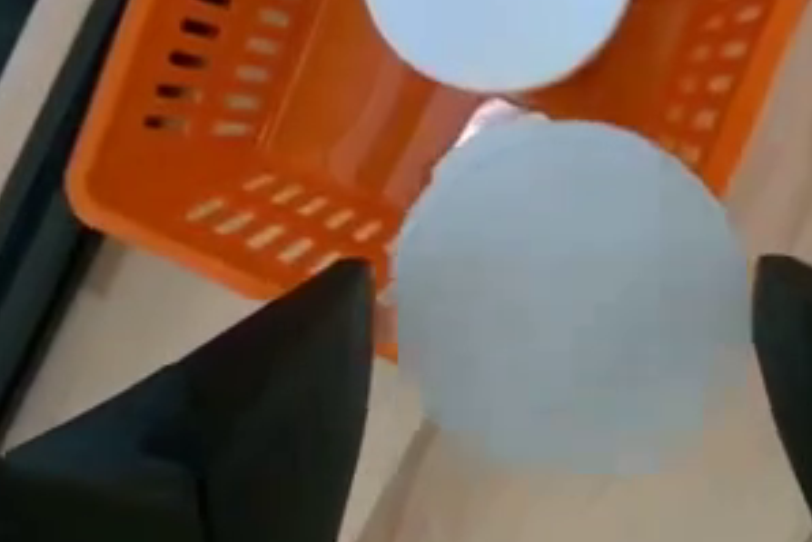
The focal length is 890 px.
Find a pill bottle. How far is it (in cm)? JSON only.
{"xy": [568, 292], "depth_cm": 9.8}
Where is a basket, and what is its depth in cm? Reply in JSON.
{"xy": [181, 77], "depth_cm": 17.4}
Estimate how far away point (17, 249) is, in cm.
21.0
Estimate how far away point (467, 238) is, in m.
0.098
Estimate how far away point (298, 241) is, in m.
0.177
